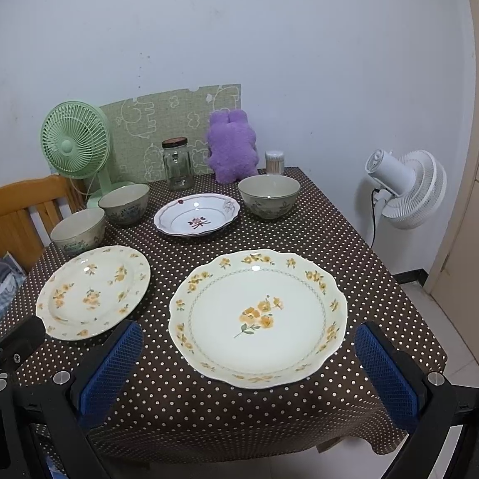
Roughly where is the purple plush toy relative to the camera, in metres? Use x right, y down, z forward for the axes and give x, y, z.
(-0.040, -0.292, 0.649)
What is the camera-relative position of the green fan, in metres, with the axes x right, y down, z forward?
(-0.399, -0.260, 0.455)
